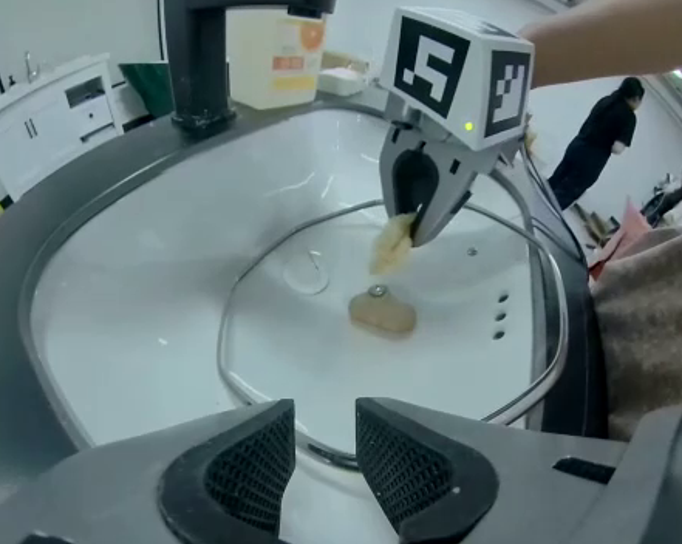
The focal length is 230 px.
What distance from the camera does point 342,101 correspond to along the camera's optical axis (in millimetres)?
314

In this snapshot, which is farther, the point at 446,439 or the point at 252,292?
the point at 252,292

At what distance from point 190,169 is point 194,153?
0.046 feet

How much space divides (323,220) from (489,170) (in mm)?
236

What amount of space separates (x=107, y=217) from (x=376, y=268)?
0.766ft

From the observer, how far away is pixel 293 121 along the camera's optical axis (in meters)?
0.256

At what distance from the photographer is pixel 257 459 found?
6.5 centimetres

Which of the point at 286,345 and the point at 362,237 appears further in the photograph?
the point at 362,237

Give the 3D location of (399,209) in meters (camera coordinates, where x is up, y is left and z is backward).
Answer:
(0.064, -0.060, -0.236)

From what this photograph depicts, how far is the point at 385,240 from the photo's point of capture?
223 mm

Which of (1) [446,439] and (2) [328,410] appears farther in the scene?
(2) [328,410]

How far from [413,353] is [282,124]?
28.7cm

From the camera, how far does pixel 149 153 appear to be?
0.150 meters

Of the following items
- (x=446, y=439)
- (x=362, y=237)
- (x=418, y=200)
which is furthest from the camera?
(x=362, y=237)

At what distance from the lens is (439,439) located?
0.218 feet

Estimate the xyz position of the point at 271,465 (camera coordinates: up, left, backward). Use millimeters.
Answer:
(-77, 27, -73)

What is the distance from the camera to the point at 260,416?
0.259 ft

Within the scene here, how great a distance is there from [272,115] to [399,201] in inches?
6.63

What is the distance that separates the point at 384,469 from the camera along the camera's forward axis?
0.276 feet

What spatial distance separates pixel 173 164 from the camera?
15.9 cm

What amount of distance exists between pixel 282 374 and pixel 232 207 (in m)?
0.184

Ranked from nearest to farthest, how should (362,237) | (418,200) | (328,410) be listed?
(328,410) → (418,200) → (362,237)

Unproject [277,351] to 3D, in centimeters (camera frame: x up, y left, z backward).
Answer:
(-7.7, 6.1, -21.2)
